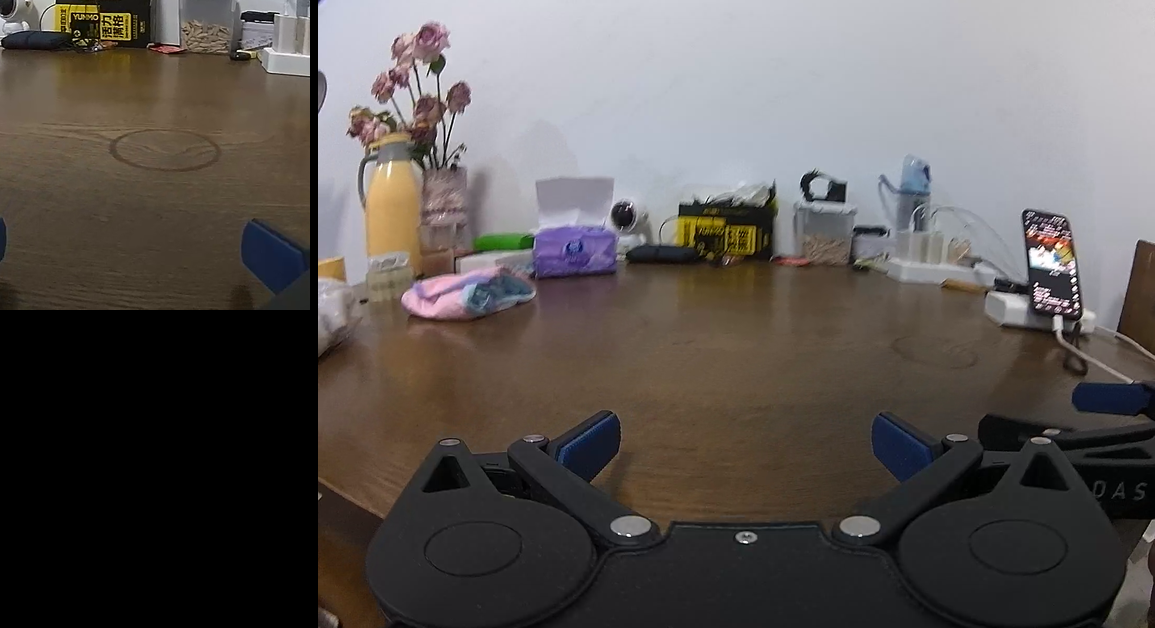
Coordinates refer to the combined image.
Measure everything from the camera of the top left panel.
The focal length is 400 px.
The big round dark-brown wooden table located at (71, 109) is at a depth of 0.372 m.
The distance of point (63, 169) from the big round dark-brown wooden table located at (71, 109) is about 0.134 m.
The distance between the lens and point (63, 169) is 0.250 m.
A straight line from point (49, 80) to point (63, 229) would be 0.336 m long.
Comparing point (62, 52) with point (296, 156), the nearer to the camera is point (296, 156).
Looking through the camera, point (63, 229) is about 0.189 m away.
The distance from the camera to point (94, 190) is 0.225 m.
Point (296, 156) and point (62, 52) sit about 0.521 m from each other.
